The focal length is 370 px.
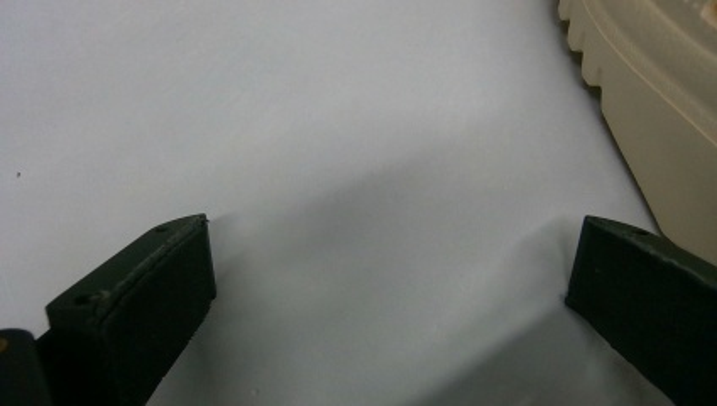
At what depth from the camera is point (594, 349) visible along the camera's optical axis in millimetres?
83

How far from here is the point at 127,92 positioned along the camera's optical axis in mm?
127

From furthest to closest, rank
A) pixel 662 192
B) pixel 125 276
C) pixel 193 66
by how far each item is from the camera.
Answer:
pixel 193 66 → pixel 662 192 → pixel 125 276

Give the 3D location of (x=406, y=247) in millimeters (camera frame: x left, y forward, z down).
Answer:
(-14, 102, 13)

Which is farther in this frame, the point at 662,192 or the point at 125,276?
the point at 662,192

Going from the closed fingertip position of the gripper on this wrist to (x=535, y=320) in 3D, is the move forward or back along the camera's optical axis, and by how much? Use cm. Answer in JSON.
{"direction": "back", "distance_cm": 1.8}

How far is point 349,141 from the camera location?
118 mm

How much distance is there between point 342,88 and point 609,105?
84 mm

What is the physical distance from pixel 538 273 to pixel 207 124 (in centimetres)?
11.1

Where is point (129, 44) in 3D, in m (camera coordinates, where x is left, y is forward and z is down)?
(0.086, 0.137, -0.059)

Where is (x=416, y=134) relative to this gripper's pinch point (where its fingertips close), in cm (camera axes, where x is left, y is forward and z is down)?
(-0.9, 0.6, -2.9)

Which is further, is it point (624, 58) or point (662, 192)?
point (624, 58)

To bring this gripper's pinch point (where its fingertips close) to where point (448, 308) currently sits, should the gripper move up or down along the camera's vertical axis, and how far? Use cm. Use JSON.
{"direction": "down", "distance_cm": 2.1}

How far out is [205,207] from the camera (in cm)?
10.8

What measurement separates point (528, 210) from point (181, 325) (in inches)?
3.73

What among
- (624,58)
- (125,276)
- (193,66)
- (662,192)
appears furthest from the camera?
(193,66)

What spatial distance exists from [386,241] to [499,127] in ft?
0.180

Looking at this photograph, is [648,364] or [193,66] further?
[193,66]

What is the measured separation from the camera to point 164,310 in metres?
0.067

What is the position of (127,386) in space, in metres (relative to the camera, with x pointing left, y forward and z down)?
(0.036, 0.058, 0.029)

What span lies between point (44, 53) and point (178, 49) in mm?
50

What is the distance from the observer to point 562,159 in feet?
0.375

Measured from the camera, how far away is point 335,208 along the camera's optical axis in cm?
10.7

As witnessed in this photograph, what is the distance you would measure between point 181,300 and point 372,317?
4.6cm

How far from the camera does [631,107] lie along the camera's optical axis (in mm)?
109

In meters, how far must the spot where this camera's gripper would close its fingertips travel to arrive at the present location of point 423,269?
0.019

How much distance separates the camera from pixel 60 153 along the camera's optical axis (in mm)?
116
